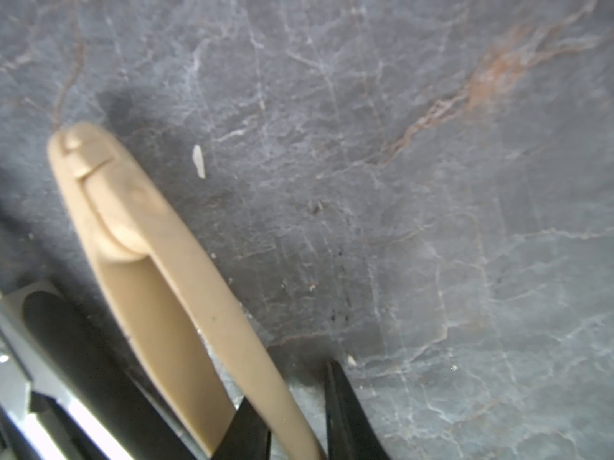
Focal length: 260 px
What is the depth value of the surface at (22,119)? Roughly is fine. Roughly 7 centimeters
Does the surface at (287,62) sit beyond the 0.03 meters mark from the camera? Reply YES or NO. YES
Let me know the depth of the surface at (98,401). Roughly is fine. Roughly 7 centimeters
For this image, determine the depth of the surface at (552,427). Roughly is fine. Roughly 10 centimeters
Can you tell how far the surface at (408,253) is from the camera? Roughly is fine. Roughly 8 centimeters
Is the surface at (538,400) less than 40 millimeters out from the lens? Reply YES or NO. NO
